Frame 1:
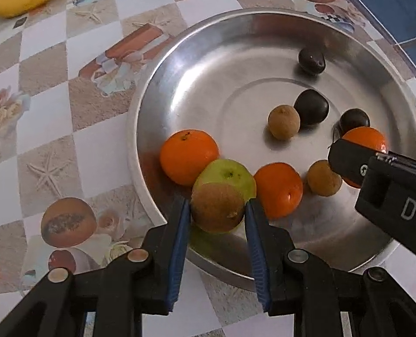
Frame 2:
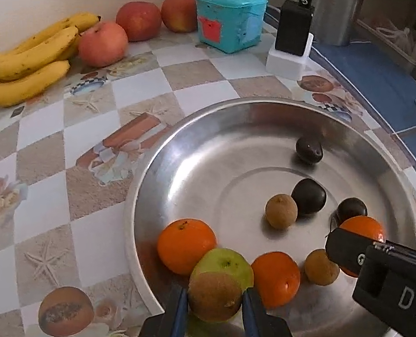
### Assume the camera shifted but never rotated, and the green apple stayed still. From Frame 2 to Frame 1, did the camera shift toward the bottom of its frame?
yes

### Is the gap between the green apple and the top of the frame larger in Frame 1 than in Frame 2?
no

